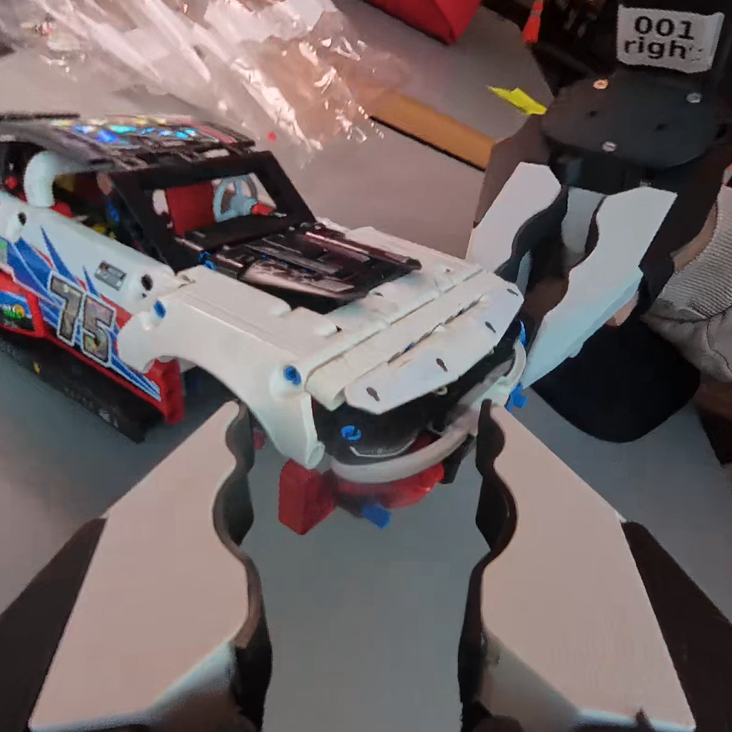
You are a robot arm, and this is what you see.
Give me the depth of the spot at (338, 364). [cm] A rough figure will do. About 13 centimeters
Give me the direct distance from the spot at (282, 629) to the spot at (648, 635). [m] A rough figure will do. About 0.14 meters
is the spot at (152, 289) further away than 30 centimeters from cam No
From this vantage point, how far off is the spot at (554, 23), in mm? About 5576 millimeters
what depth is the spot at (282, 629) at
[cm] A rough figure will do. About 18 centimeters
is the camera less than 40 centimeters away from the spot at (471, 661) Yes
